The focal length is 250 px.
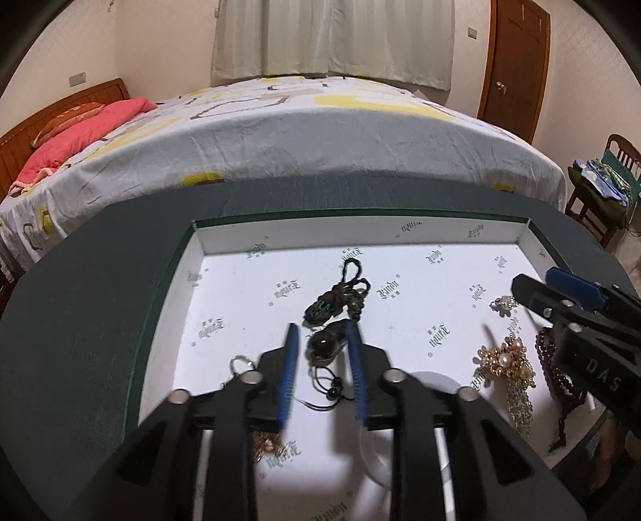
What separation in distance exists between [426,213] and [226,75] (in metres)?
1.732

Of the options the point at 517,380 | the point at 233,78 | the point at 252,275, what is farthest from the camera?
the point at 233,78

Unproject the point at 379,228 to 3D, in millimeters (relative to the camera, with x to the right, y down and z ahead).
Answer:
(44, -32, 190)

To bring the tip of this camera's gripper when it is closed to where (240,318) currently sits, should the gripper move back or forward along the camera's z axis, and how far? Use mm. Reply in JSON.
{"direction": "forward", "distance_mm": 22}

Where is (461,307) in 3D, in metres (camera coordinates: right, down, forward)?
(0.102, 0.028, 0.158)

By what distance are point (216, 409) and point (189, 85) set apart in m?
1.990

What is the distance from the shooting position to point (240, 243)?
0.188 meters

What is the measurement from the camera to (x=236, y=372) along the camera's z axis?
126mm

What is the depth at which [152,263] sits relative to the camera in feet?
0.645

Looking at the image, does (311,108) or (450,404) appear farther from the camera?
(311,108)

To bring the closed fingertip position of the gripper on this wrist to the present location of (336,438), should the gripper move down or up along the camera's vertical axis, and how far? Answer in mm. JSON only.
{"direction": "down", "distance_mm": 51}

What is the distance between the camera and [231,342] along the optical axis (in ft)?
0.459

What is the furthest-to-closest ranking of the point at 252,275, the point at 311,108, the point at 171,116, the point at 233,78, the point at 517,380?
the point at 233,78 → the point at 171,116 → the point at 311,108 → the point at 252,275 → the point at 517,380

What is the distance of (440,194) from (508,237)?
13.1cm

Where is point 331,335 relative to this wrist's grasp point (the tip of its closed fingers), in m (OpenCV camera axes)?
(0.005, 0.001, 0.000)

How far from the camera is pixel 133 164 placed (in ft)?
1.045

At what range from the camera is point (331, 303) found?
0.151m

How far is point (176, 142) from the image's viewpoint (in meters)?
0.317

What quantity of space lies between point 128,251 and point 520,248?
0.437 metres

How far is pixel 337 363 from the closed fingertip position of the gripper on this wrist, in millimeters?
21

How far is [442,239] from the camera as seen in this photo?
0.659ft

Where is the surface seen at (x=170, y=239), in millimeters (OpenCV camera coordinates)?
(-163, -32, 224)

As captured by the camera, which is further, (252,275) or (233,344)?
(252,275)

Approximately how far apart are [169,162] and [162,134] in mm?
61

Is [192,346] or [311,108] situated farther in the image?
[311,108]

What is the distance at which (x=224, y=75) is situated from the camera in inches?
45.17

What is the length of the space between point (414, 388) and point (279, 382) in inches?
1.74
